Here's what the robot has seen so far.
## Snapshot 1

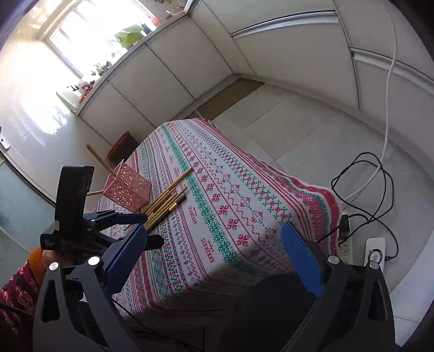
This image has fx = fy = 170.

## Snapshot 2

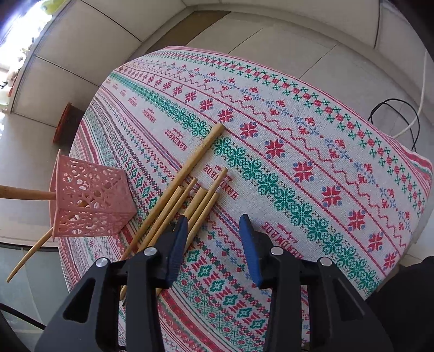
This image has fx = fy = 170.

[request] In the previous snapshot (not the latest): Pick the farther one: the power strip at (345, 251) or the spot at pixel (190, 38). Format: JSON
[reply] {"estimate": "spot at pixel (190, 38)"}
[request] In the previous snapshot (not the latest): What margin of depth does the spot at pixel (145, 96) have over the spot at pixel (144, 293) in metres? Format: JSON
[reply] {"estimate_m": 0.902}
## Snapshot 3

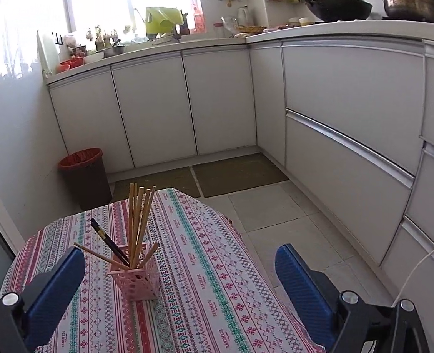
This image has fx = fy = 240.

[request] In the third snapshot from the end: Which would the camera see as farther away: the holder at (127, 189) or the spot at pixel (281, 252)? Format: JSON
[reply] {"estimate": "holder at (127, 189)"}
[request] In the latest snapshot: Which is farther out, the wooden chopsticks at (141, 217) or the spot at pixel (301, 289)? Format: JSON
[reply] {"estimate": "wooden chopsticks at (141, 217)"}
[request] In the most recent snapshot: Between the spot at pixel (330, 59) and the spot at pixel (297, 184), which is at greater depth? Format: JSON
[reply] {"estimate": "spot at pixel (297, 184)"}
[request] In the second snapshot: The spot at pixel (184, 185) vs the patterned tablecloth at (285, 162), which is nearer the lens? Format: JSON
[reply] {"estimate": "patterned tablecloth at (285, 162)"}
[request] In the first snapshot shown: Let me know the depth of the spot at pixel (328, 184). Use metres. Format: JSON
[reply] {"estimate_m": 0.403}
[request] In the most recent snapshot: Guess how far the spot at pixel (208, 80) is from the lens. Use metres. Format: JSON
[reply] {"estimate_m": 1.294}
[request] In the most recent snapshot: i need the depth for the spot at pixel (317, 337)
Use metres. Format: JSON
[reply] {"estimate_m": 0.067}
